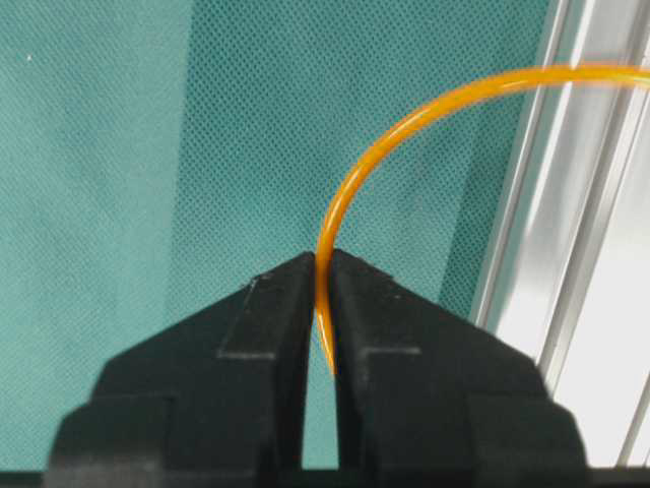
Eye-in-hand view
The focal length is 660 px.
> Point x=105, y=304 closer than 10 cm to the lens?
no
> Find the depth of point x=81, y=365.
21.1 cm
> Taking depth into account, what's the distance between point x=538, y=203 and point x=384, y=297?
6.9 cm
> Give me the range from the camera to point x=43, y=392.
21.4 cm
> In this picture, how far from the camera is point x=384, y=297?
11.3 cm
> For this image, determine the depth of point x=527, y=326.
17.4 cm
